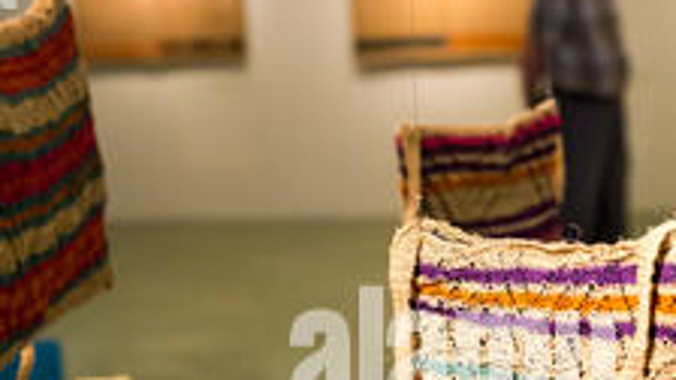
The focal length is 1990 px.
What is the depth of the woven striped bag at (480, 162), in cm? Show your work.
Edge pixels: (397, 168), (564, 168)
Real size ≈ 22.4 cm
Apparent size = 564 − 397 = 167 px
Depth = focal length × real size ÷ apparent size = 1990 × 22.4 ÷ 167 = 266.9 cm
